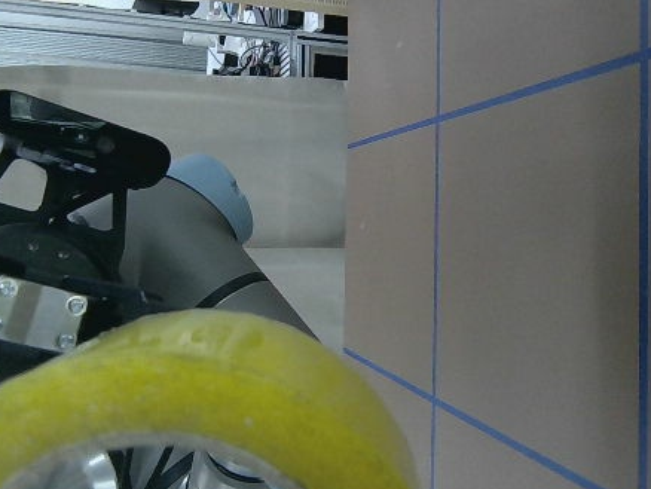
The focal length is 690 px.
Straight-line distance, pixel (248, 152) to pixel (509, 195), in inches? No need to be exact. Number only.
46
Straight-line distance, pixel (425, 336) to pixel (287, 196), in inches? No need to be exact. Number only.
38
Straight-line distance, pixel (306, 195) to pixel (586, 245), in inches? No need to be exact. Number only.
52
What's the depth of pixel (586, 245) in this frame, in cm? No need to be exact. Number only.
68
